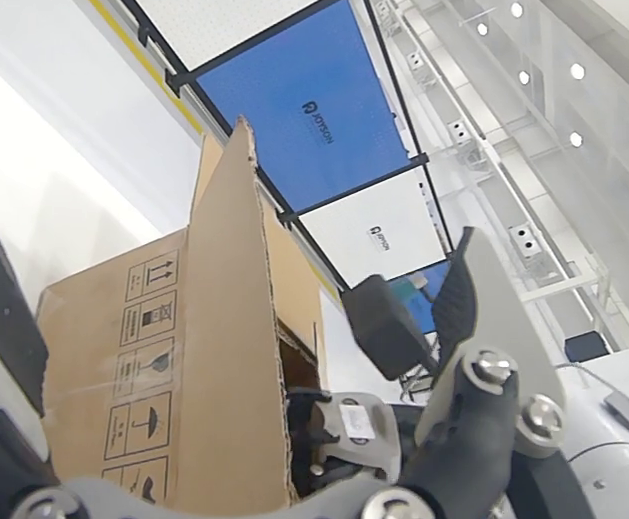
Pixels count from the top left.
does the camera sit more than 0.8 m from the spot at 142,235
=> No
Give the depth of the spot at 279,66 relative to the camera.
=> The spot at 279,66 lies at roughly 2.60 m from the camera.
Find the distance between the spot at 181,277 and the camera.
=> The spot at 181,277 has a depth from the camera of 0.32 m.
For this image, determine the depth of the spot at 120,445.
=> The distance between the lens and the spot at 120,445 is 0.27 m.
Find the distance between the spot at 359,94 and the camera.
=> From where the picture was taken, the spot at 359,94 is about 2.86 m away.
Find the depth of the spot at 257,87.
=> The scene depth at the spot at 257,87 is 2.70 m.
